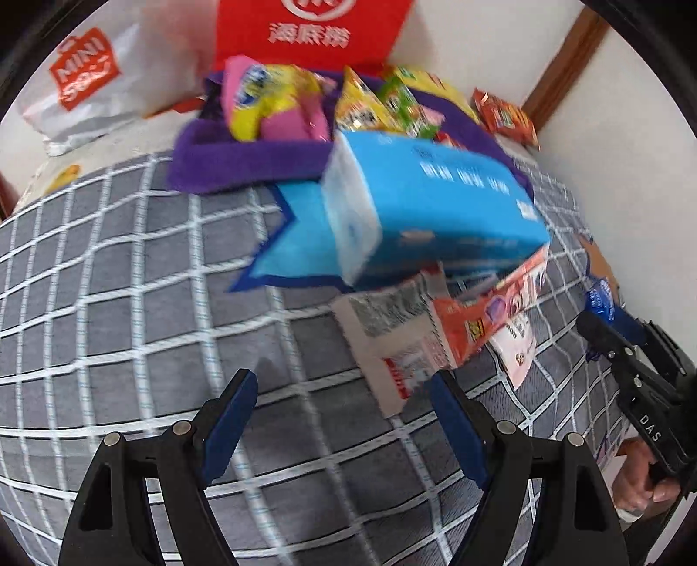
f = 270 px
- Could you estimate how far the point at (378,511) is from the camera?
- 4.0 in
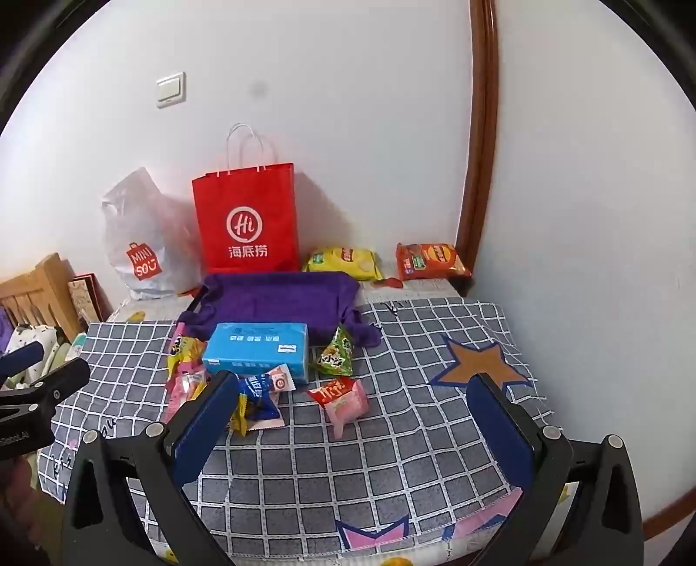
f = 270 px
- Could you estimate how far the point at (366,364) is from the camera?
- 16.7 in
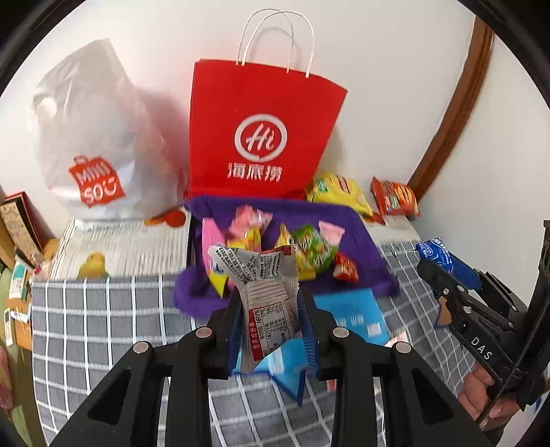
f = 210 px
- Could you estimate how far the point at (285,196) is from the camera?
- 16.0 in
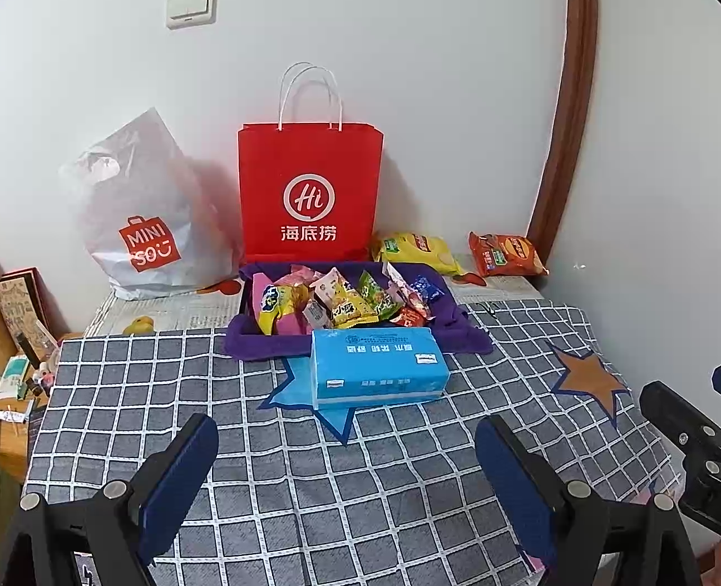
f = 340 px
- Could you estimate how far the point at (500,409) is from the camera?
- 16.0 in
